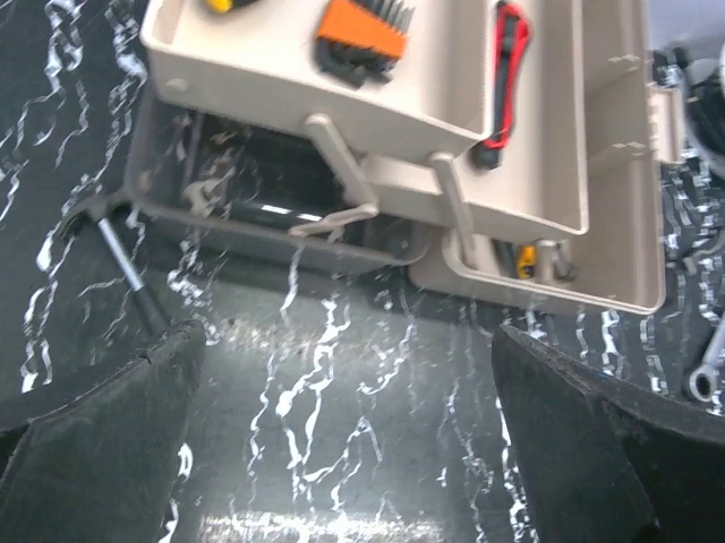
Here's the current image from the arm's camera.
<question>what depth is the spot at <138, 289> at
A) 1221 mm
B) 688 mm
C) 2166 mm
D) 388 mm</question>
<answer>D) 388 mm</answer>
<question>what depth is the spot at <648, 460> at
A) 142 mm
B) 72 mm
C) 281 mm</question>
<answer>B) 72 mm</answer>
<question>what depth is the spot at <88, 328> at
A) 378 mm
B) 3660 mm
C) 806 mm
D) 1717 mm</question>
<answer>A) 378 mm</answer>
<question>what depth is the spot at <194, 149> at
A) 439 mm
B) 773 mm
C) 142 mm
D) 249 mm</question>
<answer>A) 439 mm</answer>
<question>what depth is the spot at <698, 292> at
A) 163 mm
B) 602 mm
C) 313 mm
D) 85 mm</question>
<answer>B) 602 mm</answer>
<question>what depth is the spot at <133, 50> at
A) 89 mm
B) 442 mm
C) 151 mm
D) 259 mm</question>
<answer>B) 442 mm</answer>
